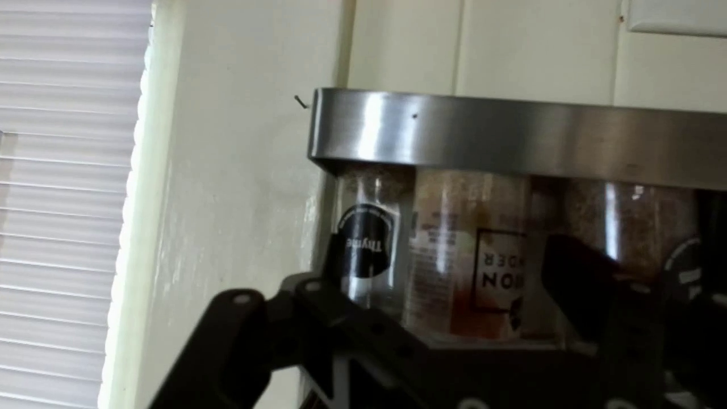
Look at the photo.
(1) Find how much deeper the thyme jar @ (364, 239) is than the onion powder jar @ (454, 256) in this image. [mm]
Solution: 36
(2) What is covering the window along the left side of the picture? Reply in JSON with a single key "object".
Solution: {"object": "white window blinds"}
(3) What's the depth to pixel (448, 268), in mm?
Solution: 143
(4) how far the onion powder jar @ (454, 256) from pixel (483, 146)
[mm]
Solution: 38
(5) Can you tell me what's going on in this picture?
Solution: A black gripper is reaching toward spice jars that appear upside down behind a metal rack rail on a pale wall, with a blind-covered window to the left.
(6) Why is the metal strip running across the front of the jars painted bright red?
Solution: It isn't red; the strip is a plain silvery metal.
